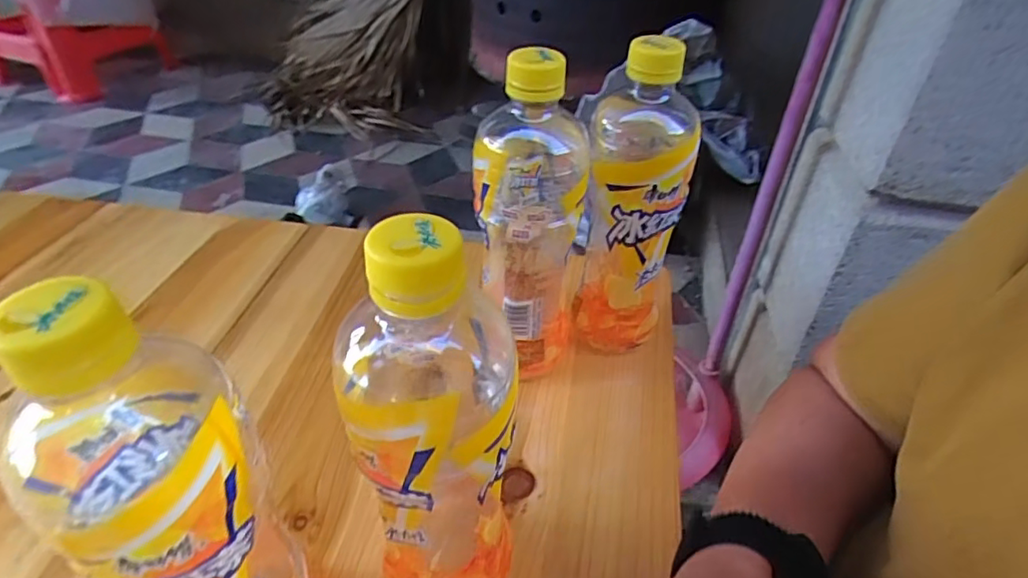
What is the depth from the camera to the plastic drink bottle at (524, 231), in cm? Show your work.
Edge pixels: (530, 45), (530, 378)
True size parallel to the image plane ≈ 20.5 cm
Apparent size = 378 − 45 = 333 px
Focal length ≈ 590 px
Depth = focal length × true size ÷ apparent size = 590 × 20.5 ÷ 333 = 36.3 cm
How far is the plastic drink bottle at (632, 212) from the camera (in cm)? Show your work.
Edge pixels: (651, 35), (630, 349)
True size parallel to the image plane ≈ 20.8 cm
Apparent size = √((651 − 630)² + (349 − 35)²) = 315 px
Depth = focal length × true size ÷ apparent size = 590 × 20.8 ÷ 315 = 39.0 cm
